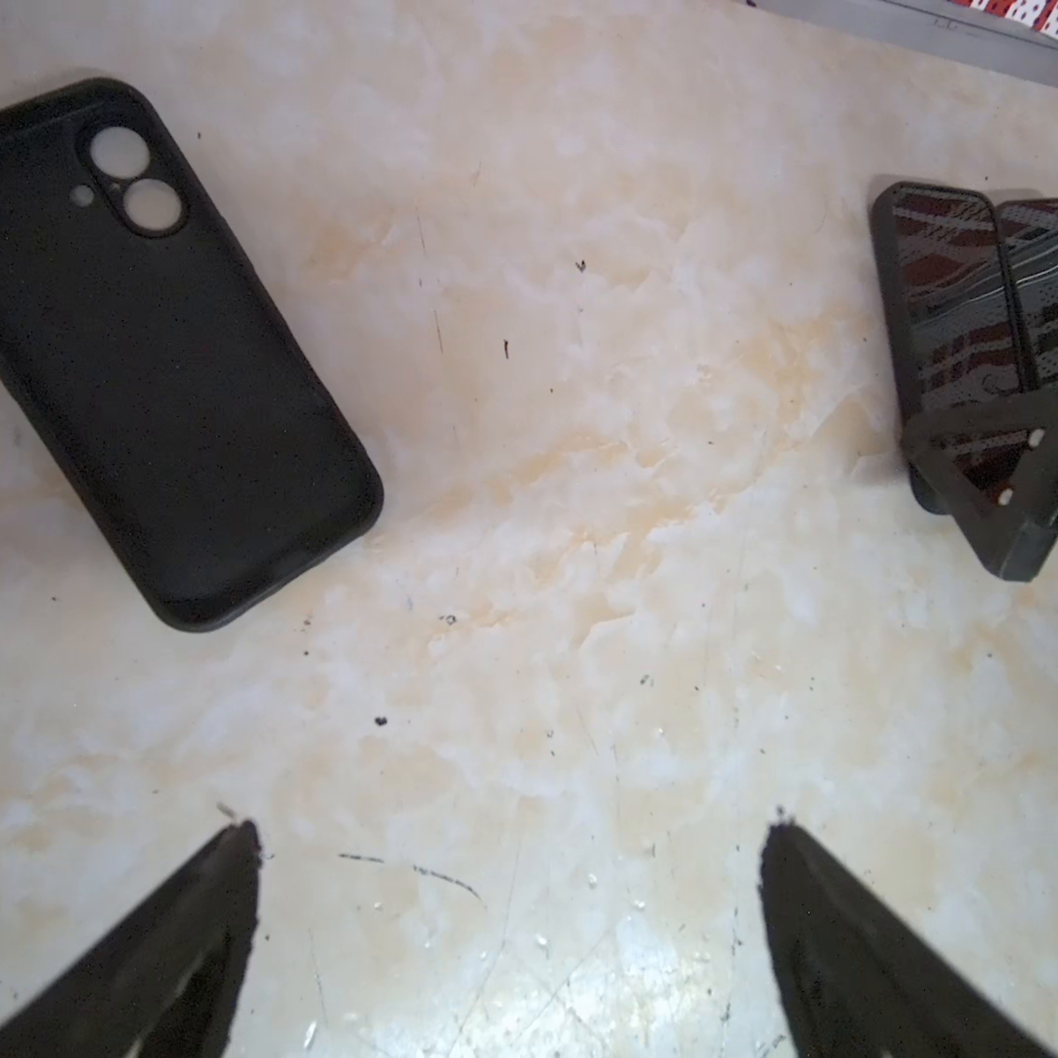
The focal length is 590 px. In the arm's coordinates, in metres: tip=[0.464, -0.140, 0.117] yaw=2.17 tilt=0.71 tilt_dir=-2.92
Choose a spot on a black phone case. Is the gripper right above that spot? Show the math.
Black phone case: pixel (130, 332)
Going straight down, the gripper lands at: (402, 752)
Offset right in the picture ≈ -0.087 m
Offset up in the picture ≈ 0.120 m
Picture right, in the arm's axes = (cos(yaw), sin(yaw)) = (cos(2.17), sin(2.17)) = (-0.564, 0.826)
Picture up, in the arm's axes = (-sin(yaw), cos(yaw)) = (-0.826, -0.564)
Move = offset right × picture right + offset up × picture up = -0.087 × (-0.564, 0.826) + 0.120 × (-0.826, -0.564) = (-0.050, -0.140) m
Target = tip + move = (0.464, -0.140) + (-0.050, -0.140) = (0.414, -0.280) m
Distance to move = √((-0.050)² + (-0.140)²) = 0.149 m
Lined up (within 0.02 m)? 0.149 ≥ 0.02, so no
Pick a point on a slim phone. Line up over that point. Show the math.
Slim phone: pixel (942, 270)
Going straight down, the gripper lands at: (402, 752)
Offset right in the picture ≈ 0.252 m
Offset up in the picture ≈ 0.199 m
Picture right, in the arm's axes = (cos(yaw), sin(yaw)) = (cos(2.17), sin(2.17)) = (-0.564, 0.826)
Picture up, in the arm's axes = (-sin(yaw), cos(yaw)) = (-0.826, -0.564)
Move = offset right × picture right + offset up × picture up = 0.252 × (-0.564, 0.826) + 0.199 × (-0.826, -0.564) = (-0.307, 0.096) m
Target = tip + move = (0.464, -0.140) + (-0.307, 0.096) = (0.157, -0.044) m
Distance to move = √((-0.307)² + 0.096²) = 0.322 m
Lined up to begin with (within 0.02 m)? 0.322 ≥ 0.02, so no
